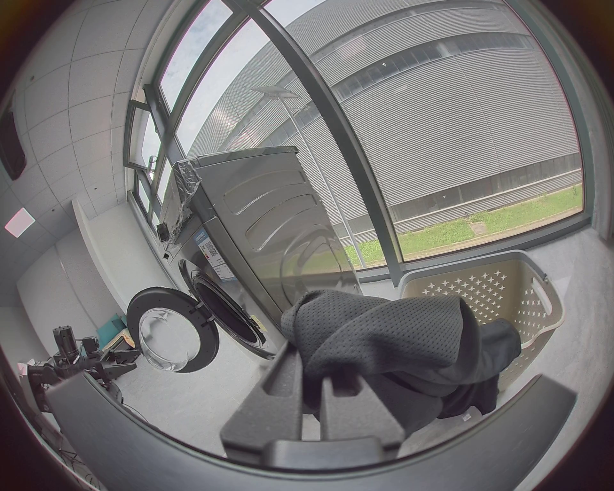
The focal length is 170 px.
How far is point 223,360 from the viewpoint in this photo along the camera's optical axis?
3.065 ft

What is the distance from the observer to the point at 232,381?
738mm

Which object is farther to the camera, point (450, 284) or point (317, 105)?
point (317, 105)

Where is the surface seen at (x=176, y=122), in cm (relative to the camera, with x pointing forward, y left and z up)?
(115.3, 131.7, 123.3)

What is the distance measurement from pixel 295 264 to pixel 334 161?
2.141 feet

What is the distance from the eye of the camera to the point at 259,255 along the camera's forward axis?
319mm

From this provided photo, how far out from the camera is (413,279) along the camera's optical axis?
42.0 cm

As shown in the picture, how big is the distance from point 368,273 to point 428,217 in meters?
0.50

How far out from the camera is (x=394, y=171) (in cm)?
72.6

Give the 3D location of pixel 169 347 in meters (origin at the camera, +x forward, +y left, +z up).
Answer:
(0.518, 0.603, -0.448)

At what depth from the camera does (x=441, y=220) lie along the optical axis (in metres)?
0.73

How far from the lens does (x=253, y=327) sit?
412mm

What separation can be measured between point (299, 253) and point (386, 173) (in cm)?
66.0

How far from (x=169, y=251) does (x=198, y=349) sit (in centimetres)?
46.7

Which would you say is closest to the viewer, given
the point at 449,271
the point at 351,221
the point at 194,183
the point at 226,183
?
the point at 194,183

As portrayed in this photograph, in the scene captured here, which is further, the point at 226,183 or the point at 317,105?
the point at 317,105

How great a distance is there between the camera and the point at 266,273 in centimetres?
32.2

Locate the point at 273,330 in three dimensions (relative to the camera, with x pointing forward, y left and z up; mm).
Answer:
(327, 72, -181)

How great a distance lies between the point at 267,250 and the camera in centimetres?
33.8

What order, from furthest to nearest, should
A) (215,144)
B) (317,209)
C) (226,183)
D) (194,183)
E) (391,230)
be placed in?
(215,144) > (391,230) > (317,209) > (226,183) > (194,183)

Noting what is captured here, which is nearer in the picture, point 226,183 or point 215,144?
point 226,183

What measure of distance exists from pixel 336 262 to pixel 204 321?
0.59 metres

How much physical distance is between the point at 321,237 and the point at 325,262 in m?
0.08
